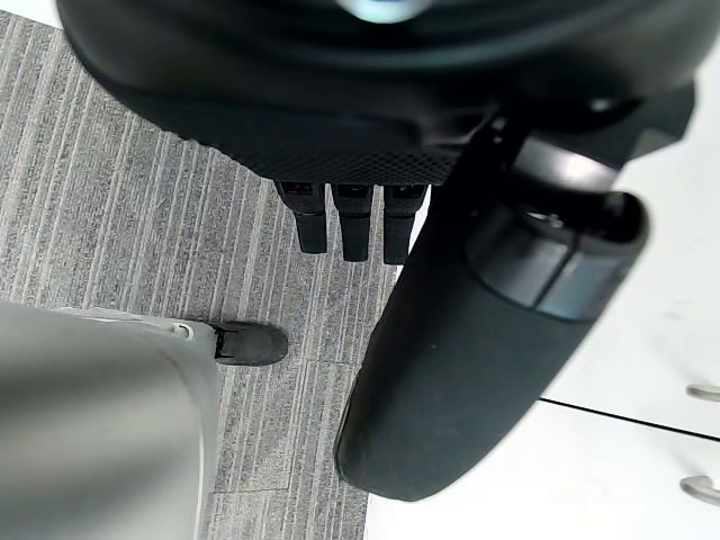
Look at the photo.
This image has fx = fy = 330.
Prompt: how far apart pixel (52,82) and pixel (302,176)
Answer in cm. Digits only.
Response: 67.8

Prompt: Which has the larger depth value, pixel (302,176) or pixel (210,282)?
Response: pixel (210,282)

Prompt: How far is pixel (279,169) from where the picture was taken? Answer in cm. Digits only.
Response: 7.5

